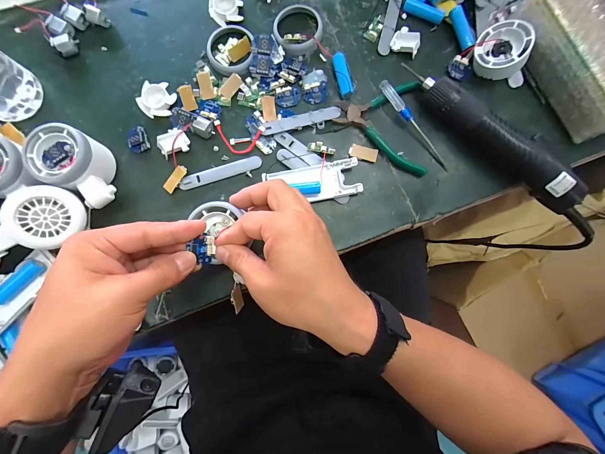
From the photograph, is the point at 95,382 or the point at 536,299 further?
the point at 536,299

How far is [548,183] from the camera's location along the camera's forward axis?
0.934ft

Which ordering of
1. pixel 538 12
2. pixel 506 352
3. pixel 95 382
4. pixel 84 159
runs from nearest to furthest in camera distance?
pixel 95 382, pixel 84 159, pixel 538 12, pixel 506 352

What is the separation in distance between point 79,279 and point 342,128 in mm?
284

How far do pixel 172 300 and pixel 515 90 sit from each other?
46.5 centimetres

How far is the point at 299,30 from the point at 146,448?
3.321 ft

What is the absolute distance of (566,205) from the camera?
288 millimetres

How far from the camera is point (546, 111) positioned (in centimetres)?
32.7

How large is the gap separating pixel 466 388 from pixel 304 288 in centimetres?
18.1

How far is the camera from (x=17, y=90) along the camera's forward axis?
0.295 m

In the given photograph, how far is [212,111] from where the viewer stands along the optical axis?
1.051ft

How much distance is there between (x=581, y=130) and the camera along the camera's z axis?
309 mm

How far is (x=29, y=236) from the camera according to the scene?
0.244 metres

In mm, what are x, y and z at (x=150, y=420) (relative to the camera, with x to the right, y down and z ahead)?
(-419, 530, 753)

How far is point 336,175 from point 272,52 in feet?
0.530

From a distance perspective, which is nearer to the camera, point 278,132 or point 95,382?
point 95,382

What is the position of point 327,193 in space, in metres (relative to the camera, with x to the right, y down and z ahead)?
(0.028, -0.037, 0.307)

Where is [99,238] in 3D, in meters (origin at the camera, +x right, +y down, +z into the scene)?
(-0.147, 0.008, 0.198)

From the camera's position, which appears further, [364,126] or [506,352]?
[506,352]

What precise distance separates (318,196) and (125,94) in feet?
0.840

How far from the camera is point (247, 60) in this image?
1.054 ft

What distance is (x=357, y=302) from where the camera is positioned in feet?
0.714

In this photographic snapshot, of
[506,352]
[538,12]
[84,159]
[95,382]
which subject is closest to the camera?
[95,382]
